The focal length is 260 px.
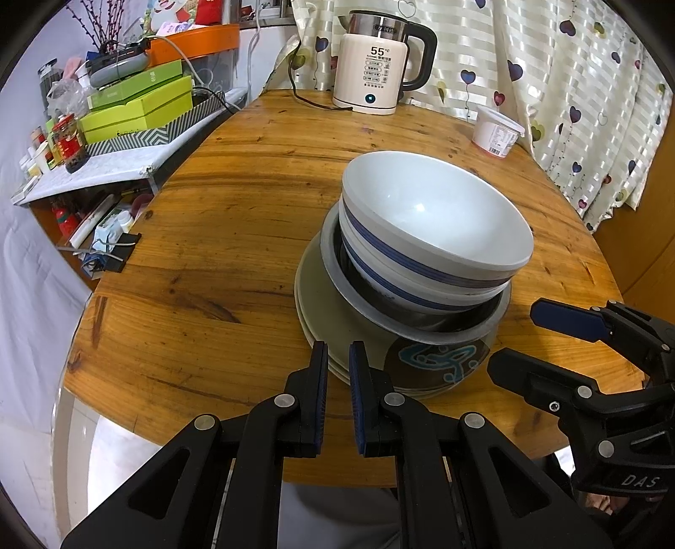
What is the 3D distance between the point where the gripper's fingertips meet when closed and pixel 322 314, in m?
0.031

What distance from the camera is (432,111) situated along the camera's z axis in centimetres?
55.8

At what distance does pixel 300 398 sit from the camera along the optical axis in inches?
3.30

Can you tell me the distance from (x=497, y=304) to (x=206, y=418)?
0.154m

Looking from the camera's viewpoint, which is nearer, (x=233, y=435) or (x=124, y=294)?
(x=233, y=435)

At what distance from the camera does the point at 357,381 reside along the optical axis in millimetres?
89

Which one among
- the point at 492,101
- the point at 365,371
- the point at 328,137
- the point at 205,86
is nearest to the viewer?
the point at 365,371

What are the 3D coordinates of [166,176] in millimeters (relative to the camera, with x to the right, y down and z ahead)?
(-310, -196, 373)

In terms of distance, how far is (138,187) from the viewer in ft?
1.987

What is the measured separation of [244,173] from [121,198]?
0.651m

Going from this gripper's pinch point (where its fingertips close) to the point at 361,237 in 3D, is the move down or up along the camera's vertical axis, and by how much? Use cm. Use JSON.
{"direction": "up", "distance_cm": 5.5}

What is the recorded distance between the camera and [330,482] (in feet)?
0.410

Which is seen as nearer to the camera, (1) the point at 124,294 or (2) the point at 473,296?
(2) the point at 473,296

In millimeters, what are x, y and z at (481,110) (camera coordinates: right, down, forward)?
(301, -354, 381)

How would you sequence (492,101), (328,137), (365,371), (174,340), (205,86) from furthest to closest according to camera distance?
(492,101) → (205,86) → (328,137) → (174,340) → (365,371)

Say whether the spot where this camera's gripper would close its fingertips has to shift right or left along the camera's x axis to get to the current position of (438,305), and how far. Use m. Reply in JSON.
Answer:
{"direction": "right", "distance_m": 0.049}

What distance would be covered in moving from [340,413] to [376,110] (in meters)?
0.539

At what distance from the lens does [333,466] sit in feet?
0.430

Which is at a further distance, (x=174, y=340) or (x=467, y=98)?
(x=467, y=98)

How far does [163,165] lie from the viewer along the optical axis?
0.347 metres

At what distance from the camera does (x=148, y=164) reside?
0.998 feet

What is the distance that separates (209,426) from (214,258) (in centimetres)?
17.5

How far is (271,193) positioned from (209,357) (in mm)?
184

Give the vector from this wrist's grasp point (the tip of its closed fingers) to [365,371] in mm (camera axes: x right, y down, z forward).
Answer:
(12, -1, -37)

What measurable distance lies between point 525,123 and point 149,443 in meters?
0.932

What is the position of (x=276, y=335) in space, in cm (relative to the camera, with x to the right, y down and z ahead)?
(-4.1, 3.8, 17.8)

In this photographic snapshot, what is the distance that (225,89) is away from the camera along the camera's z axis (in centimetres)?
53.1
